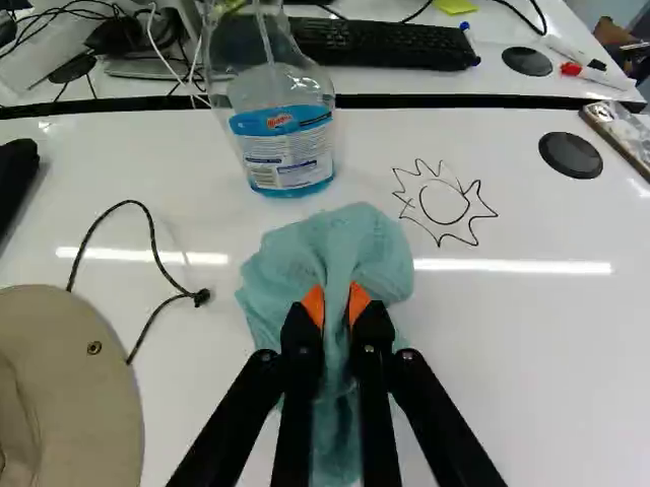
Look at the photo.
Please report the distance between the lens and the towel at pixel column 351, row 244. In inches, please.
6.4 inches
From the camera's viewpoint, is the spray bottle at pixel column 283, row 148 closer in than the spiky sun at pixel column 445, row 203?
yep
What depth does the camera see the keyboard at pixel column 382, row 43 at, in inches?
15.6 inches
